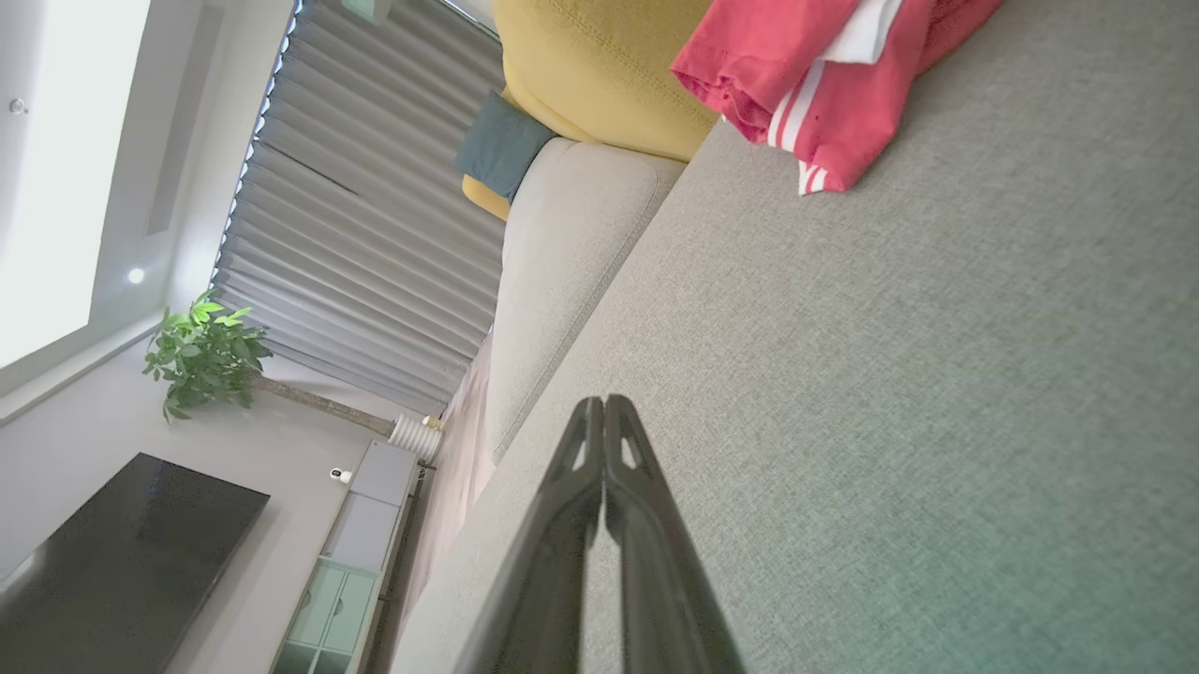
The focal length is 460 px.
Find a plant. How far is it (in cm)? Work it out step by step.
Location: (202, 356)
Edge pixels: (185, 311), (229, 403)
Span in pixels = sqrt((229 - 185)**2 + (403 - 311)**2) = 102 px
Physical span ~ 63.4 cm
Distance = focal length * physical span / span in pixels = 460 * 63.4 / 102 = 285.9 cm
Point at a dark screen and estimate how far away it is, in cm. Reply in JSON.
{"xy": [111, 562], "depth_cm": 191.7}
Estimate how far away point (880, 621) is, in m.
0.129
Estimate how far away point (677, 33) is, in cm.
46.7
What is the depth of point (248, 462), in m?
2.751
